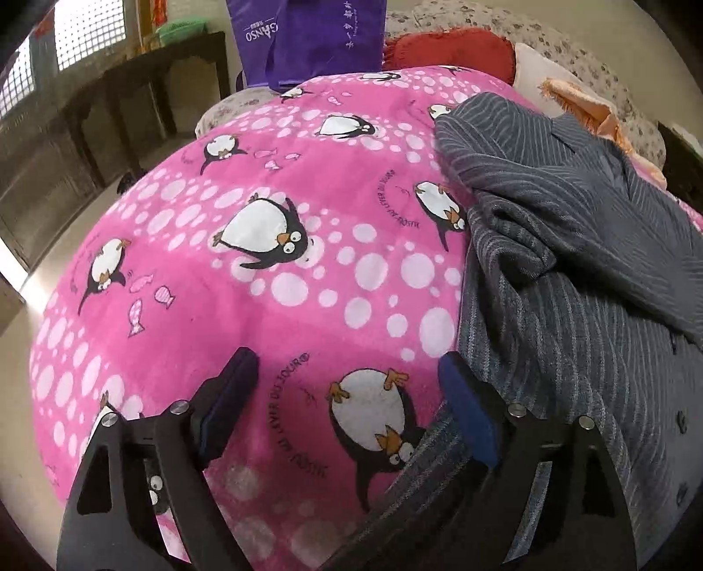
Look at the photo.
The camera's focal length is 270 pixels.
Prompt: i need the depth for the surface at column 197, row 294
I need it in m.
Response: I'd estimate 0.116m.

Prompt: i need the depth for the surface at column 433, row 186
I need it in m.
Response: I'd estimate 0.176m.

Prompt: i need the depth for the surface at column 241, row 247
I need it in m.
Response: I'd estimate 0.134m.

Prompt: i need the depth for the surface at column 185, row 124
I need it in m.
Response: I'd estimate 1.602m.

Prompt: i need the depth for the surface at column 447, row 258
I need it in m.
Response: I'd estimate 0.144m.

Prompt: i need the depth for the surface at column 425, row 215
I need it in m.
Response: I'd estimate 0.160m.

